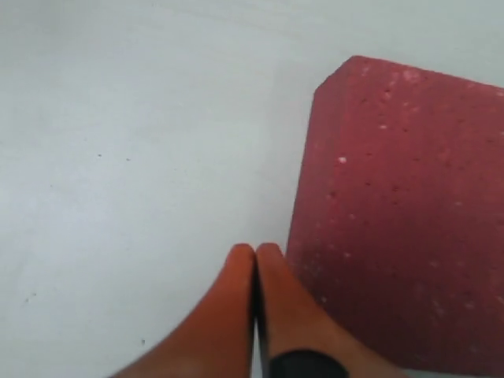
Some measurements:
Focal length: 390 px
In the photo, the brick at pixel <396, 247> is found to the right of the gripper.
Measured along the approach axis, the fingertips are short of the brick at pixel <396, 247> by 0.032 meters.
